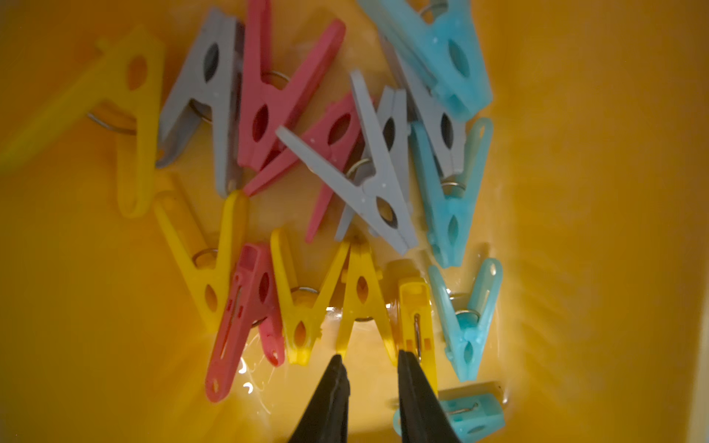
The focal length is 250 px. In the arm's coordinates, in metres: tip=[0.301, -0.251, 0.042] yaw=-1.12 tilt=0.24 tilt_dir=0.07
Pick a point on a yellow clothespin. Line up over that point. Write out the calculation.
Yellow clothespin: pixel (362, 303)
Spot straight below the gripper: (358, 323)
Error right in the image ~ 0.001 m
Error up in the image ~ 0.018 m
Image right, in the arm's axes = (cos(yaw), sin(yaw)) = (cos(-1.12), sin(-1.12)) = (0.436, -0.900)
Image up, in the arm's axes = (-sin(yaw), cos(yaw)) = (0.900, 0.436)
Move = error right * image right + error up * image up = 0.001 * (0.436, -0.900) + 0.018 * (0.900, 0.436) = (0.017, 0.007) m
New position = tip + move = (0.301, -0.251) + (0.017, 0.007) = (0.318, -0.244) m
Length of the move = sqrt(0.017**2 + 0.007**2) = 0.018 m
Lined up to begin with (within 0.02 m)? 0.018 < 0.02, so yes
